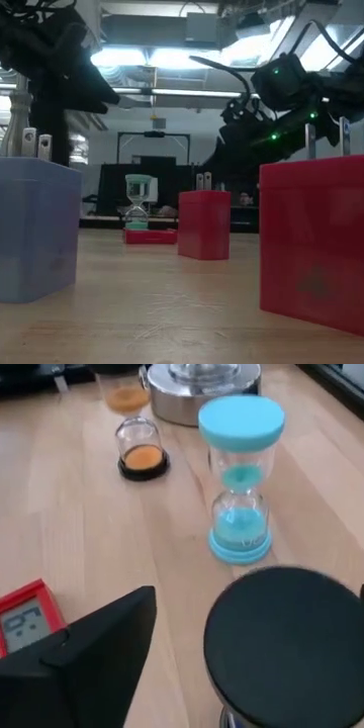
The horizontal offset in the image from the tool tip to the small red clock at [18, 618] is 5.2 in to the left.
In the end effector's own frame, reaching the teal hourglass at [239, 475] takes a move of 0.2 in to the left, 1.1 in up and 3.6 in forward.
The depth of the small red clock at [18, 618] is 7.4 in.
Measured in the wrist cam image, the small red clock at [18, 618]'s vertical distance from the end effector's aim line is 2.0 in down.
